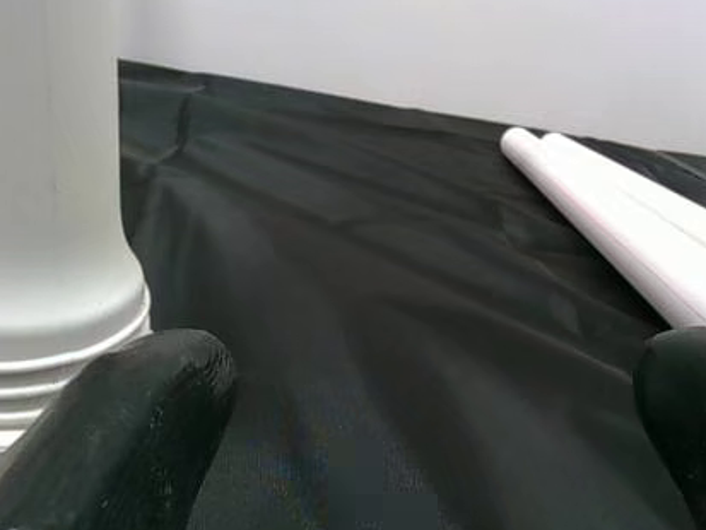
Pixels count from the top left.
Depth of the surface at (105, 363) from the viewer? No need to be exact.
The range from the camera to the surface at (105, 363) is 8 cm.

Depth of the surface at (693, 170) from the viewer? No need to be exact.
Along the camera's viewing axis, the surface at (693, 170) is 70 cm out.

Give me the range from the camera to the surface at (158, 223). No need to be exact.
The surface at (158, 223) appears at a camera distance of 33 cm.

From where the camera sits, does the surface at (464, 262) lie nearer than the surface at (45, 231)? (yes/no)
No.

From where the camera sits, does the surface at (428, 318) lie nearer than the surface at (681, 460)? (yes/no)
No.

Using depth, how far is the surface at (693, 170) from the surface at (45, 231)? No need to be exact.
The surface at (693, 170) and the surface at (45, 231) are 70 cm apart.

